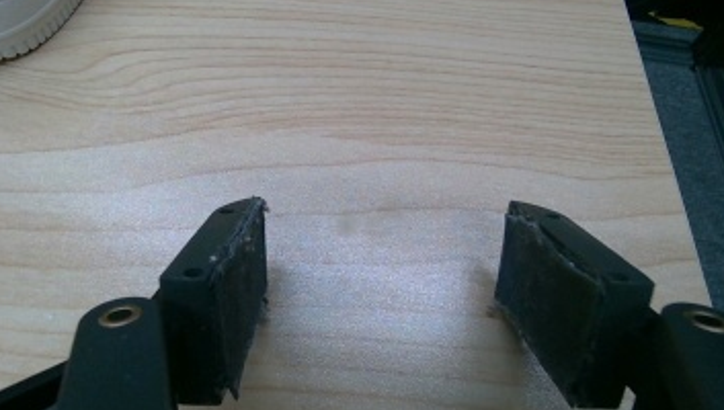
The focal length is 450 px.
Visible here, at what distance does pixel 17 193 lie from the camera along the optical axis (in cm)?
11.7

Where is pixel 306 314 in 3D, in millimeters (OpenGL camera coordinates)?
(-13, -26, -105)

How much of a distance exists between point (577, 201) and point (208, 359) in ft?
0.34

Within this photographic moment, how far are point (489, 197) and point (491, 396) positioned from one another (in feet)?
0.17

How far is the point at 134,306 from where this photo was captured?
0.06 metres

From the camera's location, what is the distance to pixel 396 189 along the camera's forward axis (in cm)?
12.3

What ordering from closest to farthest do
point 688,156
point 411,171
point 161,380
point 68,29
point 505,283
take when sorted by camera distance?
point 161,380 → point 505,283 → point 411,171 → point 68,29 → point 688,156

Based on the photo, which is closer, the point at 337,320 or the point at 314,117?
the point at 337,320

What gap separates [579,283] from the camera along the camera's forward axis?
69mm

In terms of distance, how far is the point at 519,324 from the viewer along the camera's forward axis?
0.289 feet

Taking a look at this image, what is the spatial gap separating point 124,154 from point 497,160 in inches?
4.21

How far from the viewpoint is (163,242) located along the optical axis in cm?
11.2

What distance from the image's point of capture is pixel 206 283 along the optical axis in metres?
0.06

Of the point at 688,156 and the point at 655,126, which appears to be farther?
the point at 688,156

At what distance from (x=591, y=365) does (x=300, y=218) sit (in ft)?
0.24

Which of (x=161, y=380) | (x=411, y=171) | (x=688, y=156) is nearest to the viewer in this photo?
(x=161, y=380)

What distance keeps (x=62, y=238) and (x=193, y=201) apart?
0.03 metres

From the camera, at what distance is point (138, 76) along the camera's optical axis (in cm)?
14.1

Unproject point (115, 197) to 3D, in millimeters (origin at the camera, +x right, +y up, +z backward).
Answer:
(-67, 2, -118)

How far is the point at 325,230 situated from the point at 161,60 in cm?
8.3

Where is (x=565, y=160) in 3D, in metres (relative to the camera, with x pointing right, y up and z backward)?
(0.058, 0.013, -0.130)

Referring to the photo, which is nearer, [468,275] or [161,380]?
[161,380]

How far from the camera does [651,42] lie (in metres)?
0.97
